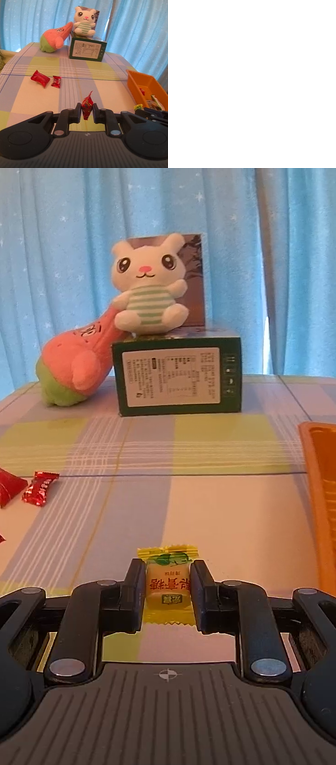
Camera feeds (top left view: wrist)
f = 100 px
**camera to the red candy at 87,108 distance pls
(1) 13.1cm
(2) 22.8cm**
1

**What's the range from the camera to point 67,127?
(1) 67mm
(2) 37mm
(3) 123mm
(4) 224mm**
1

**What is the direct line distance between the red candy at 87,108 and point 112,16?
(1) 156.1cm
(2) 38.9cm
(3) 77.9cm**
3

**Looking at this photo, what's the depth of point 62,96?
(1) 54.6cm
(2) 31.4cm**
2

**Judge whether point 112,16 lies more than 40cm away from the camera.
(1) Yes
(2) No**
1

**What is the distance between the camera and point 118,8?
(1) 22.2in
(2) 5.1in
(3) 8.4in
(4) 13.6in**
1

